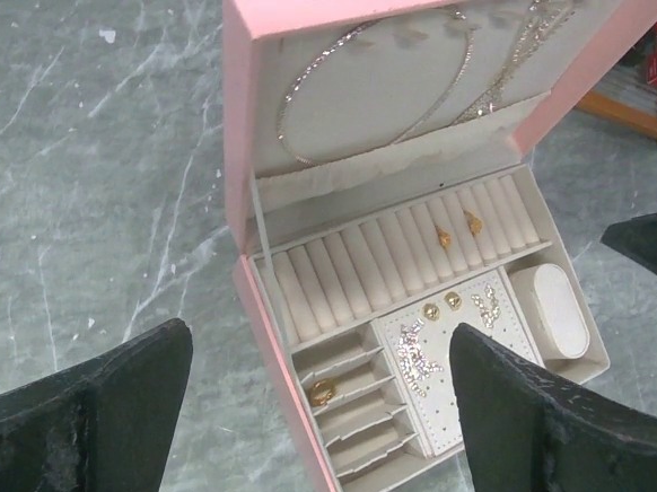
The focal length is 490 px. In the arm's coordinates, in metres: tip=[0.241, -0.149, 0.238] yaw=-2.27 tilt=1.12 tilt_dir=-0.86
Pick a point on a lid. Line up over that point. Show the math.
Lid: pixel (374, 98)
Going straight down, the gripper lands at: (233, 356)
Offset right in the picture ≈ 0.042 m
Offset up in the picture ≈ 0.121 m
Picture right, in the arm's axes = (cos(yaw), sin(yaw)) = (cos(-2.27), sin(-2.27)) = (-0.644, -0.765)
Picture up, in the arm's axes = (-sin(yaw), cos(yaw)) = (0.765, -0.644)
Move = offset right * picture right + offset up * picture up = 0.042 * (-0.644, -0.765) + 0.121 * (0.765, -0.644) = (0.066, -0.110) m
Target = tip + move = (0.241, -0.149) + (0.066, -0.110) = (0.307, -0.259) m
Length of the move = sqrt(0.066^2 + (-0.110)^2) = 0.128 m
Lined up already (within 0.02 m)? 0.128 >= 0.02, so no
